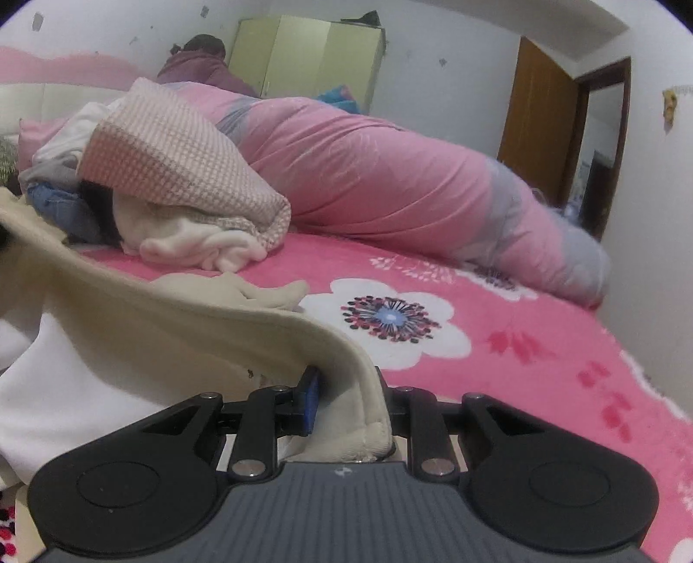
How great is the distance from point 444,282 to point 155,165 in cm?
55.4

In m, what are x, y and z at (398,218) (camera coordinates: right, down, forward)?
(0.111, -0.167, 0.653)

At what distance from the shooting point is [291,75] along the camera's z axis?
5.830ft

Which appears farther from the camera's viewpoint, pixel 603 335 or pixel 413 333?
pixel 603 335

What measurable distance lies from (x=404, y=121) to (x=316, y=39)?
2.998 feet

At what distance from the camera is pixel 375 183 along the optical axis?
61.7 centimetres

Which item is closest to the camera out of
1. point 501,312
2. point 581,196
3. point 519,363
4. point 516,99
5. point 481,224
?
point 519,363

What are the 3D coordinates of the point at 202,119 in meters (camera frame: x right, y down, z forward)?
(-0.280, -0.352, 0.522)

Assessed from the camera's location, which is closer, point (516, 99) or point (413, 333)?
point (413, 333)

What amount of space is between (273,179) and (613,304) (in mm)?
1766

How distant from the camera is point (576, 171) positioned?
1.999 m

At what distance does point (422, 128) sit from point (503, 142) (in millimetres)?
628

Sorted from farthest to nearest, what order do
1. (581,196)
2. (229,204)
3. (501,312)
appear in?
(581,196)
(501,312)
(229,204)

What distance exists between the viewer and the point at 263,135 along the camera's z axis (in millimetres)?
603

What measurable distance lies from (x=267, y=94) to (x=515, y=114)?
170.7 cm

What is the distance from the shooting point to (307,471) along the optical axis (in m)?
0.058

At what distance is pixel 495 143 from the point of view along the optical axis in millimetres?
2062

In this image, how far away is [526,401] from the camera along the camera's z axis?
318 mm

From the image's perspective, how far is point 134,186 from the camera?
0.395 meters

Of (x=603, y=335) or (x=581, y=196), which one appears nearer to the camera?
(x=603, y=335)

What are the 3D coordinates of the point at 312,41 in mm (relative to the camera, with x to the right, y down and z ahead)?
(-216, -1730, 1671)

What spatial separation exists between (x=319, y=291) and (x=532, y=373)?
0.326 meters

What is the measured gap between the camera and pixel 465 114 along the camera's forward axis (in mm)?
2049
